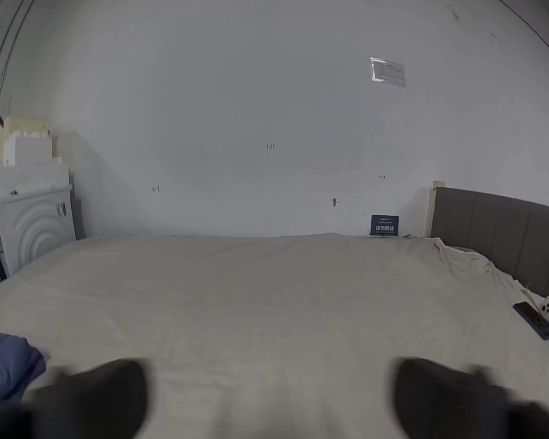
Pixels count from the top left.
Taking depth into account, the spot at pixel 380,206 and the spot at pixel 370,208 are 6.1 cm apart.
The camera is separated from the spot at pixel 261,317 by 44.8 cm.
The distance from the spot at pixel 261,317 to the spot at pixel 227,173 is 87.6 cm.
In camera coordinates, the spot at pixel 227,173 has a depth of 117.2 cm.
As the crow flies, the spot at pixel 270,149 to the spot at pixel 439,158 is 100.8 cm.
